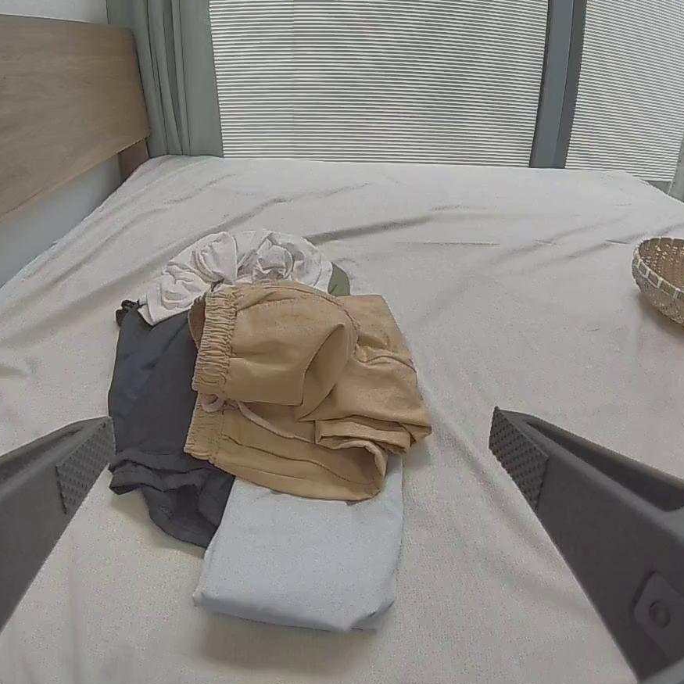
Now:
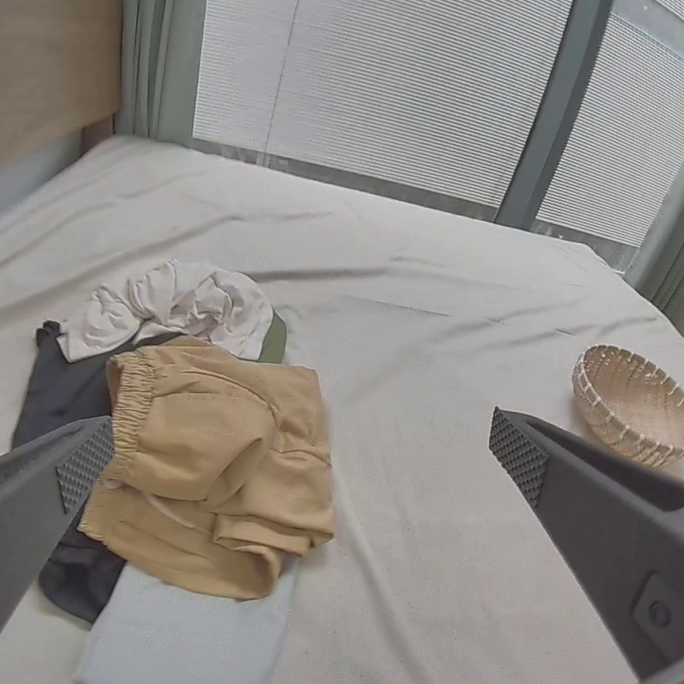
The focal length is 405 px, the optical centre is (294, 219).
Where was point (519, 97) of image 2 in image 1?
[522, 42]
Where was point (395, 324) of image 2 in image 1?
[450, 257]
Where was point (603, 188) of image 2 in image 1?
[624, 117]
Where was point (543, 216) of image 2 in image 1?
[573, 158]
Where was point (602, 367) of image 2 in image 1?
[660, 259]
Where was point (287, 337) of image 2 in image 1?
[349, 282]
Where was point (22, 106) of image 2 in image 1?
[64, 136]
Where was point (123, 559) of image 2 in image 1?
[232, 474]
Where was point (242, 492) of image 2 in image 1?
[335, 394]
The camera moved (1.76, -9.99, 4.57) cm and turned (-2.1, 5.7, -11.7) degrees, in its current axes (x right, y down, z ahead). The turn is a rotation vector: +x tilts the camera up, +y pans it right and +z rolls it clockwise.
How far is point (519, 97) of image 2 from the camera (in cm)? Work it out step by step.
In image 1: (522, 42)
Lens distortion: too large to triangulate
Estimated depth ≈ 145.7 cm
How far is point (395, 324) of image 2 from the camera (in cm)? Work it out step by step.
In image 1: (450, 257)
Lens distortion: small
Corrected for the turn = (450, 257) rotated by (2.1, -5.7, 11.7) degrees = (396, 267)
Shift in y = 267 − 324 = -57 px
Pixels from centre = 267 − 219 = 48 px
Depth = (focal length × move down − pixels from centre × move ahead) ÷ shift = (405 × (-9.99) − 48 × 4.57) ÷ (-57) = (-4045.95 − 219.36) ÷ (-57) = -4265.31 ÷ (-57) = 74.8 cm
